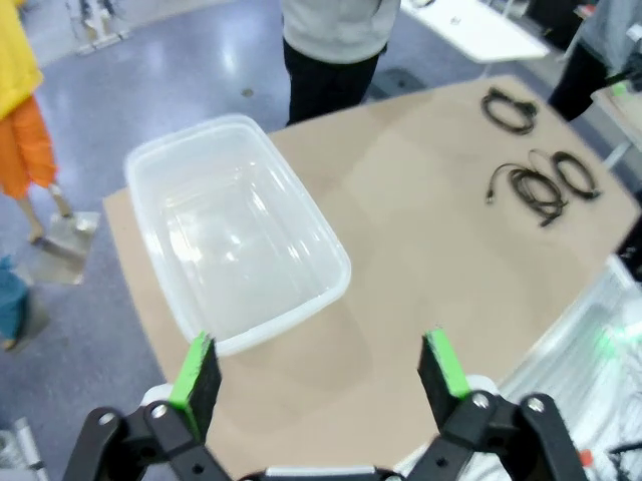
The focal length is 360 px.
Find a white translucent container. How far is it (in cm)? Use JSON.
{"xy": [248, 256], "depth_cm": 53.3}
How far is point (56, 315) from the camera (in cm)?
125.5
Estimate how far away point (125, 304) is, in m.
1.332
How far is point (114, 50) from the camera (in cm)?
229.9
